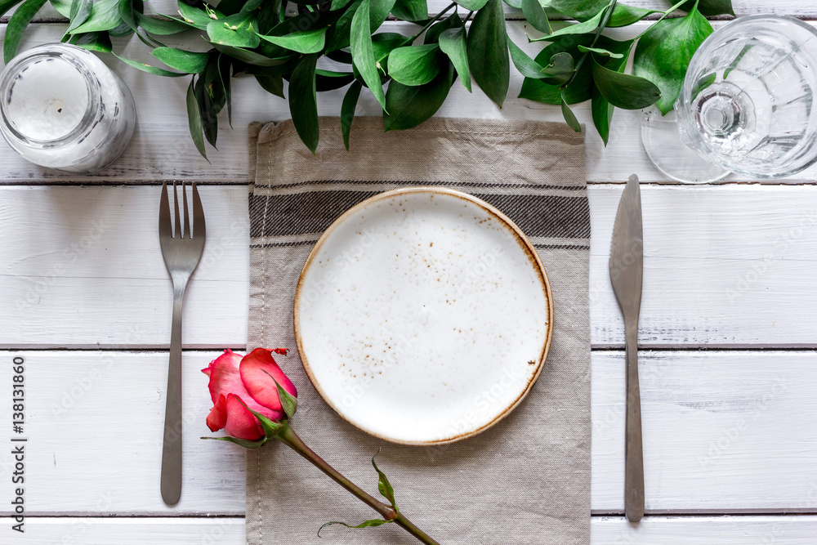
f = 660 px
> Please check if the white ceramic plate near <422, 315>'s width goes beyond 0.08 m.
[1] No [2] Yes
2
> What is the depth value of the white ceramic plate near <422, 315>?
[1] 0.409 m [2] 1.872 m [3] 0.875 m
1
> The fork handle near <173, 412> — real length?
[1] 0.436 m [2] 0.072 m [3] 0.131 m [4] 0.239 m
3
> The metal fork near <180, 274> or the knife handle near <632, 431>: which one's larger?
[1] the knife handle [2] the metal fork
2
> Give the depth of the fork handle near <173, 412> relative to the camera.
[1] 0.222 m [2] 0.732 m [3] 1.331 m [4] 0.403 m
4
